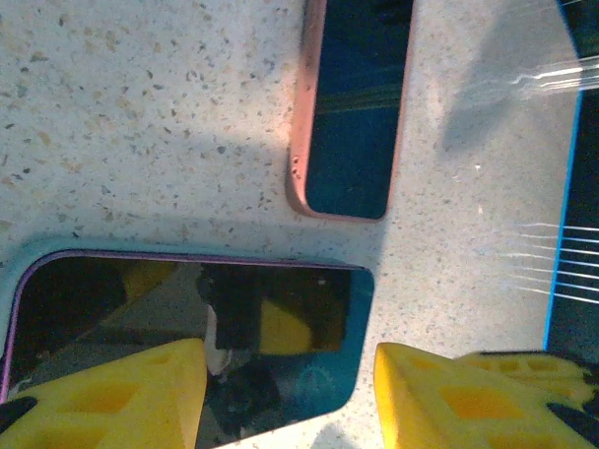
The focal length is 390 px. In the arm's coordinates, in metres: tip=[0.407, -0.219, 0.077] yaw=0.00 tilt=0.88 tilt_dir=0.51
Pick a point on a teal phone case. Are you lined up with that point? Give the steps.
Teal phone case: at (11, 292)
Spot straight below the gripper: (181, 315)
Offset right in the picture ≈ -0.045 m
Offset up in the picture ≈ 0.014 m
Picture right, in the arm's axes = (cos(yaw), sin(yaw)) = (cos(0.00), sin(0.00)) = (1.000, 0.000)
Picture up, in the arm's axes = (-sin(yaw), cos(yaw)) = (0.000, 1.000)
Move = offset right * picture right + offset up * picture up = -0.045 * (1.000, 0.000) + 0.014 * (0.000, 1.000) = (-0.045, 0.014) m
Goal = tip + move = (0.407, -0.219) + (-0.045, 0.014) = (0.362, -0.205) m
Length of the move = sqrt((-0.045)^2 + 0.014^2) = 0.047 m
Lined up (within 0.02 m)? 0.047 >= 0.02, so no
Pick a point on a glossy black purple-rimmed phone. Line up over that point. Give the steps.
Glossy black purple-rimmed phone: at (176, 331)
Spot straight below the gripper: (181, 315)
Offset right in the picture ≈ -0.002 m
Offset up in the picture ≈ -0.005 m
Picture right, in the arm's axes = (cos(yaw), sin(yaw)) = (cos(0.00), sin(0.00)) = (1.000, 0.000)
Picture up, in the arm's axes = (-sin(yaw), cos(yaw)) = (0.000, 1.000)
Move = offset right * picture right + offset up * picture up = -0.002 * (1.000, 0.000) + (-0.005) * (0.000, 1.000) = (-0.002, -0.005) m
Goal = tip + move = (0.407, -0.219) + (-0.002, -0.005) = (0.405, -0.224) m
Length of the move = sqrt((-0.002)^2 + (-0.005)^2) = 0.005 m
Lined up already (within 0.02 m)? 0.005 < 0.02, so yes
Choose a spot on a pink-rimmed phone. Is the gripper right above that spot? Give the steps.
Pink-rimmed phone: at (353, 96)
Spot straight below the gripper: (181, 315)
Offset right in the picture ≈ 0.091 m
Offset up in the picture ≈ 0.086 m
Picture right, in the arm's axes = (cos(yaw), sin(yaw)) = (cos(0.00), sin(0.00)) = (1.000, 0.000)
Picture up, in the arm's axes = (-sin(yaw), cos(yaw)) = (0.000, 1.000)
Move = offset right * picture right + offset up * picture up = 0.091 * (1.000, 0.000) + 0.086 * (0.000, 1.000) = (0.091, 0.086) m
Goal = tip + move = (0.407, -0.219) + (0.091, 0.086) = (0.498, -0.133) m
Length of the move = sqrt(0.091^2 + 0.086^2) = 0.125 m
Lined up (within 0.02 m)? 0.125 >= 0.02, so no
